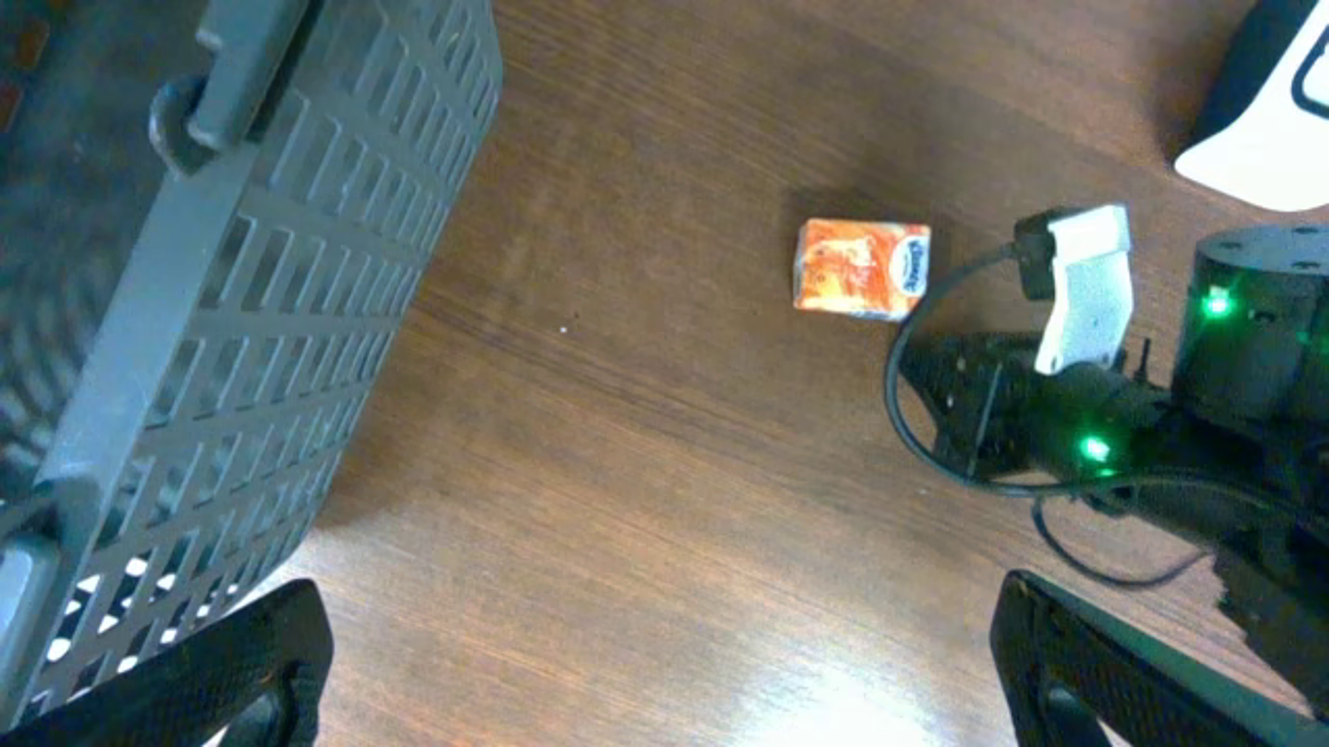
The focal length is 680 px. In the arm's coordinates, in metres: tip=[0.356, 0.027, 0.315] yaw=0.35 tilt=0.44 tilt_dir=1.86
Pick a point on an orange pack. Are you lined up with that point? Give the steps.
Orange pack: at (860, 266)
Spot straight below the gripper: (648, 423)
Error right in the picture ~ 0.123 m
Error up in the picture ~ 0.096 m
Picture right, in the arm's axes = (cos(yaw), sin(yaw)) = (cos(0.35), sin(0.35)) = (0.939, 0.343)
Picture up, in the arm's axes = (-sin(yaw), cos(yaw)) = (-0.343, 0.939)
Move = error right * picture right + error up * picture up = 0.123 * (0.939, 0.343) + 0.096 * (-0.343, 0.939) = (0.083, 0.132) m
Target = tip + move = (0.356, 0.027) + (0.083, 0.132) = (0.439, 0.159) m
Distance to move = sqrt(0.083**2 + 0.132**2) = 0.156 m
Lined up (within 0.02 m)? 0.156 >= 0.02, so no
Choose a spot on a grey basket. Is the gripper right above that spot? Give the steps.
Grey basket: at (210, 283)
Spot straight below the gripper: (648, 423)
Error right in the picture ~ -0.121 m
Error up in the picture ~ 0.056 m
Picture right, in the arm's axes = (cos(yaw), sin(yaw)) = (cos(0.35), sin(0.35)) = (0.939, 0.343)
Picture up, in the arm's axes = (-sin(yaw), cos(yaw)) = (-0.343, 0.939)
Move = error right * picture right + error up * picture up = -0.121 * (0.939, 0.343) + 0.056 * (-0.343, 0.939) = (-0.133, 0.011) m
Target = tip + move = (0.356, 0.027) + (-0.133, 0.011) = (0.223, 0.038) m
Distance to move = sqrt((-0.133)**2 + 0.011**2) = 0.133 m
Lined up (within 0.02 m)? 0.133 >= 0.02, so no
